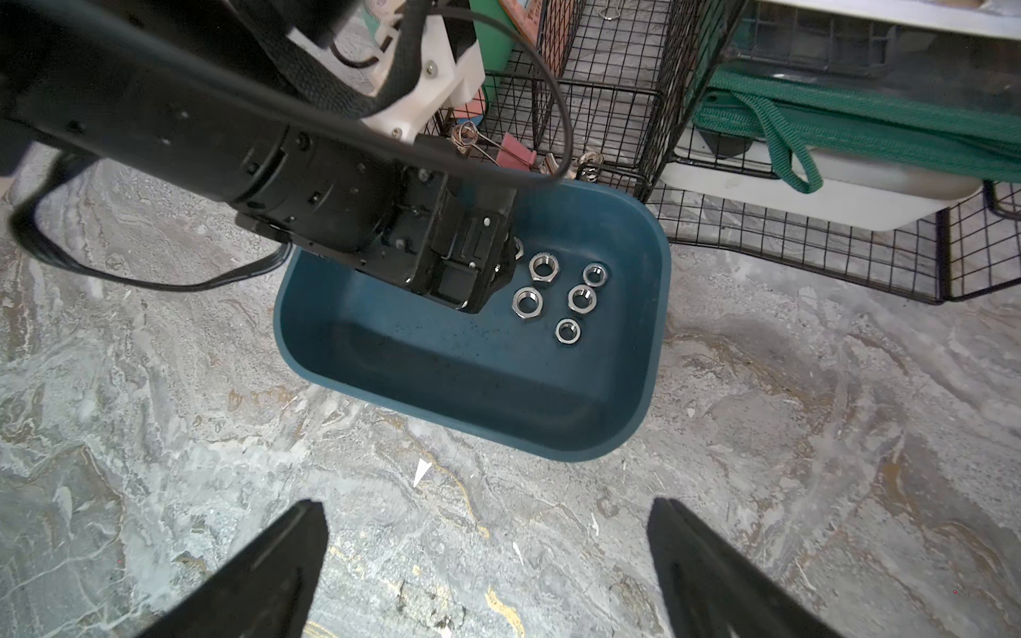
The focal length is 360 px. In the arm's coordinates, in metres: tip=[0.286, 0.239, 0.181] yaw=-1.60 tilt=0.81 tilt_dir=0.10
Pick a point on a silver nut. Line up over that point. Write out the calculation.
Silver nut: at (526, 297)
Where the gripper would land: (524, 475)
Gap right in the picture: about 0.005 m
Gap up in the picture: about 0.124 m
Picture right, in the arm's axes = (cos(yaw), sin(yaw)) = (cos(-1.60), sin(-1.60)) = (-0.029, -1.000)
Picture up, in the arm's axes = (-sin(yaw), cos(yaw)) = (1.000, -0.029)
Move = gap right * picture right + gap up * picture up = 0.005 * (-0.029, -1.000) + 0.124 * (1.000, -0.029) = (0.124, -0.009) m
Target = tip + move = (0.286, 0.239) + (0.124, -0.009) = (0.410, 0.230) m
Length of the move = sqrt(0.124^2 + (-0.009)^2) = 0.124 m
Lined up before the move (within 0.02 m)? 0.124 >= 0.02, so no
